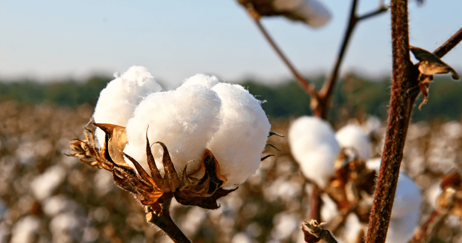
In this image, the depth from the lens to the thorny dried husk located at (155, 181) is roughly 24.1 centimeters.
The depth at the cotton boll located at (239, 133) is 24.3 centimeters.
